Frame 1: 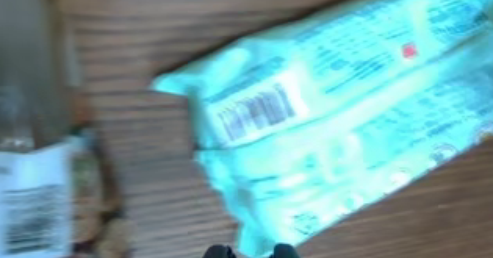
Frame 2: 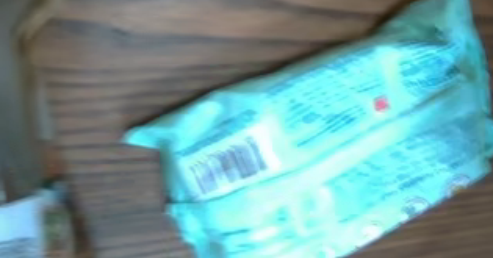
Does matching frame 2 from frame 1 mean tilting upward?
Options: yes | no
yes
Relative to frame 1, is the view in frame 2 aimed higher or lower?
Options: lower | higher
higher
